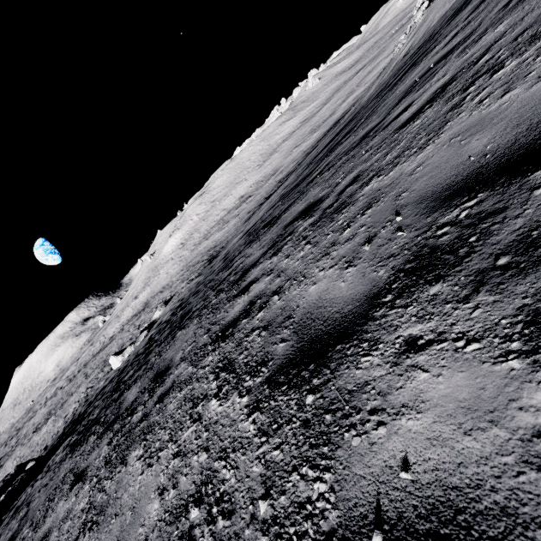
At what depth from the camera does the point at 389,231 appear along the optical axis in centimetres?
212

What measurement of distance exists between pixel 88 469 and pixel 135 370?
5200mm

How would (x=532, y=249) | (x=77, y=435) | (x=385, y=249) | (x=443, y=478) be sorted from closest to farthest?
(x=443, y=478), (x=532, y=249), (x=385, y=249), (x=77, y=435)

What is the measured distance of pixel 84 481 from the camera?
4051mm

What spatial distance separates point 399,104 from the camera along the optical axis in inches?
222

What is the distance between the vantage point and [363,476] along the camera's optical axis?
100 cm

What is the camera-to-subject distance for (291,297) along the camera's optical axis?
2.74 metres

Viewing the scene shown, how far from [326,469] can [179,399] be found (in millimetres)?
2585

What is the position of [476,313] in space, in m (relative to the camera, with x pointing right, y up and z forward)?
(0.82, -0.17, 1.10)

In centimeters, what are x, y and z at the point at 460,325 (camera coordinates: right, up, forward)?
(77, -22, 112)

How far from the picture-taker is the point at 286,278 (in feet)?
10.9

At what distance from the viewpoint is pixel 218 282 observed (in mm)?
8432

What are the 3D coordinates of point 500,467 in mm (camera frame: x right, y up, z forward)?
(615, -527, 740)

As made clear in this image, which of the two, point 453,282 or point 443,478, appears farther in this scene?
point 453,282

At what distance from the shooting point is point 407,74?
7597mm

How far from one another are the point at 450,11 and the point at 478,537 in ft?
46.6

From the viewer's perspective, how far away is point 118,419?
5.30 meters

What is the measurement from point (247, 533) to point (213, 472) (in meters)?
0.58

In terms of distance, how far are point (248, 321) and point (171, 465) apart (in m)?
1.55

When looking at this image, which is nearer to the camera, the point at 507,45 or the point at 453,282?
the point at 453,282

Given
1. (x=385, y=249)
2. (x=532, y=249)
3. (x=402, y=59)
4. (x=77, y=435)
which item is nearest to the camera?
(x=532, y=249)

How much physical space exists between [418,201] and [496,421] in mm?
1690

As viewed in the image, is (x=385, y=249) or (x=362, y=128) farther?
(x=362, y=128)
